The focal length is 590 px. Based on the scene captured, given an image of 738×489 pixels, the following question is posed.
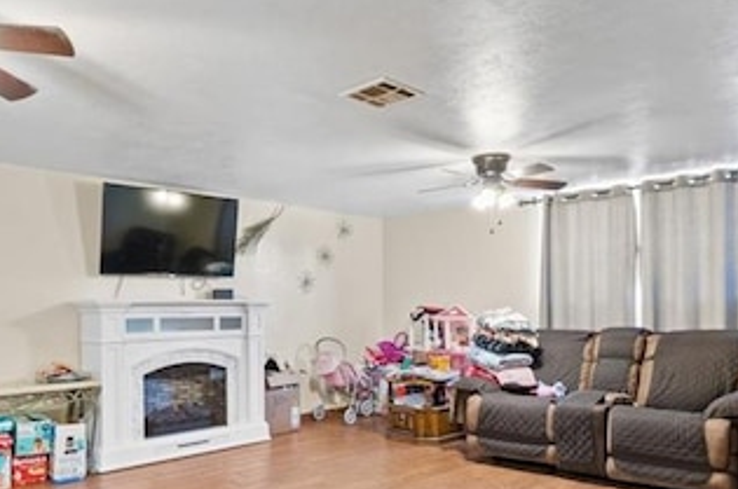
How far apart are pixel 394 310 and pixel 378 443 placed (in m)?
2.13

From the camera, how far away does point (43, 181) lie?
14.8 feet

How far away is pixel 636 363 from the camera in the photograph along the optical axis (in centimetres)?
460

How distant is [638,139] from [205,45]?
282cm

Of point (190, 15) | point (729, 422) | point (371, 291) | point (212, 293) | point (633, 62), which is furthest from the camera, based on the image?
point (371, 291)

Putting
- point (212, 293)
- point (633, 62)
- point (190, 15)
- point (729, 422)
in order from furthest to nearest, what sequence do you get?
point (212, 293) → point (729, 422) → point (633, 62) → point (190, 15)

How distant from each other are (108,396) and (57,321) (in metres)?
0.75

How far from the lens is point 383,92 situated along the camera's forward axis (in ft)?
9.97

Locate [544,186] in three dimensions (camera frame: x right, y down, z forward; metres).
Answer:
(1.29, -0.41, 4.55)

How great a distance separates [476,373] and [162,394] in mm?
2641

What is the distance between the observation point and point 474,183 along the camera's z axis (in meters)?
4.97

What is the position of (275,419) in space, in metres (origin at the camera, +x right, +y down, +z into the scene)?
(-0.91, 1.71, 5.47)

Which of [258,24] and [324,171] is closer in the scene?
[258,24]

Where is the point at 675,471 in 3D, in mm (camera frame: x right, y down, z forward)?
(1869, 1412, 3610)

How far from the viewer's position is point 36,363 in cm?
431

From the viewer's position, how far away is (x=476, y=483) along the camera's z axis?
3.93m

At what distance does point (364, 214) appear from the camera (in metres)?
6.87

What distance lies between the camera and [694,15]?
2337mm

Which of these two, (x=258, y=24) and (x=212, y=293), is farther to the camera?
(x=212, y=293)

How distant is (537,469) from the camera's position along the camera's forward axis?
14.2 feet

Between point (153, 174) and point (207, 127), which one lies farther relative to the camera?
point (153, 174)

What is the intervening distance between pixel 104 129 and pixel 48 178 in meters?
1.35

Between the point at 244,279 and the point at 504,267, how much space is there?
8.54 ft
